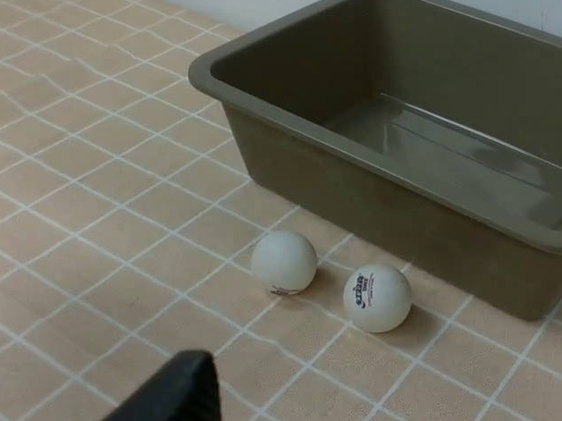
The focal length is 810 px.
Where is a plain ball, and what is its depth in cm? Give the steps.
Pixel: (283, 259)
Opposite edges: (260, 239), (309, 283)
Span in pixels = √((309 - 260)² + (283 - 239)²) = 66 px
True span ≈ 3.9 cm
Distance from the camera = focal length × true span / span in pixels = 810 × 3.9 / 66 = 47.9 cm
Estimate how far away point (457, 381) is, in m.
0.453
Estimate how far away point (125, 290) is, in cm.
49.7
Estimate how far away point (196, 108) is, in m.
0.682
